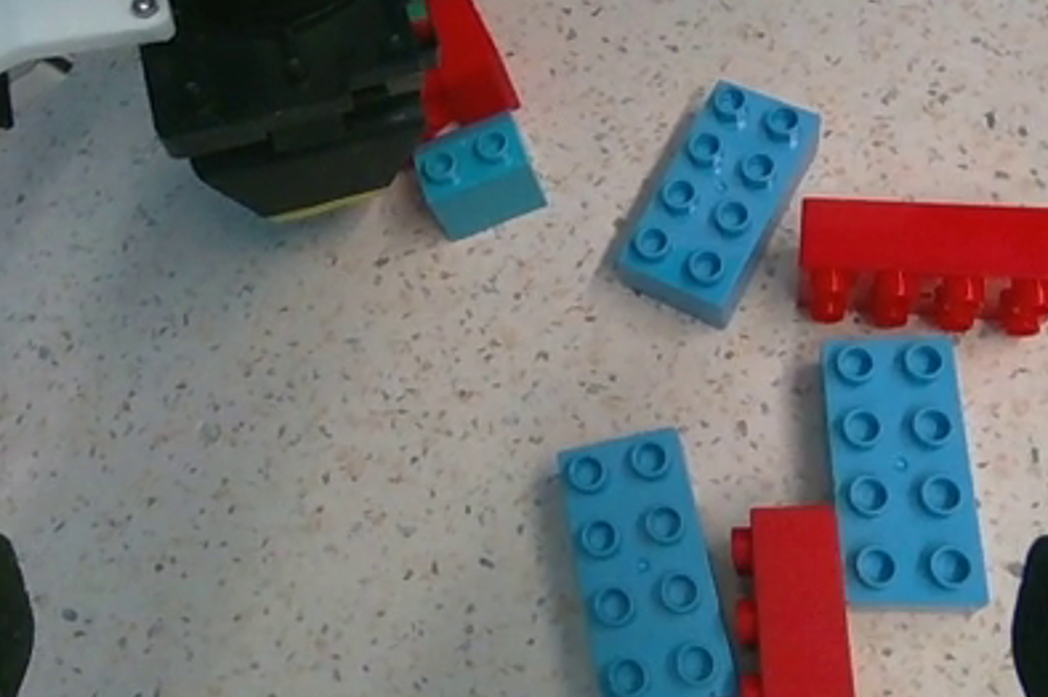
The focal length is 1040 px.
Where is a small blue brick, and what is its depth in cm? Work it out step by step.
Position in the image: (480, 179)
Opposite edges: (426, 197), (529, 158)
Size in the image = sqrt((529 - 426)^2 + (197 - 158)^2) = 110 px
True size ≈ 3.1 cm
Distance = focal length * true size / size in the image = 1040 * 3.1 / 110 = 29.3 cm
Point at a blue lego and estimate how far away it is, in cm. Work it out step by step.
Position in the image: (892, 392)
Opposite edges: (886, 341), (920, 608)
Size in the image = sqrt((920 - 886)^2 + (608 - 341)^2) = 269 px
True size ≈ 6.2 cm
Distance = focal length * true size / size in the image = 1040 * 6.2 / 269 = 24.0 cm
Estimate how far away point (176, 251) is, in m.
0.34
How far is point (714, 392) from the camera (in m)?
0.28
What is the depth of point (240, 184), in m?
0.27
